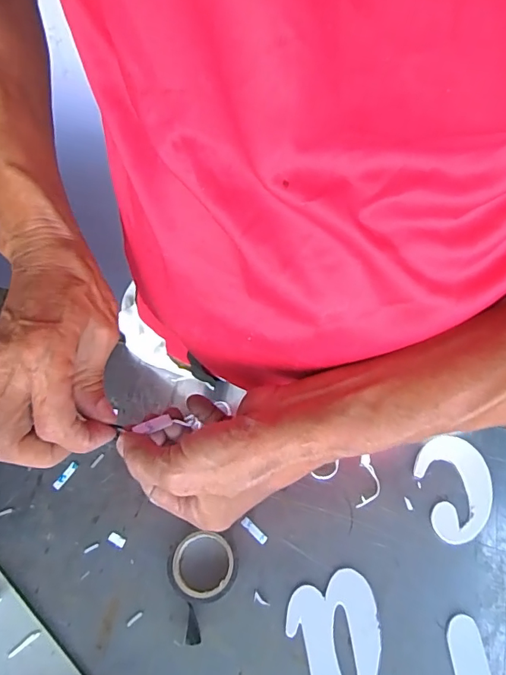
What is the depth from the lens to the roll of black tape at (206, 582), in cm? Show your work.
Opposite edges: (233, 551), (184, 642)
Real span parallel to the image plane ~ 8.3 cm
Apparent span = sqrt((233 - 184)**2 + (642 - 551)**2) = 103 px
Focal length ~ 470 px
Depth = focal length * real span / apparent span = 470 * 8.3 / 103 = 37.9 cm
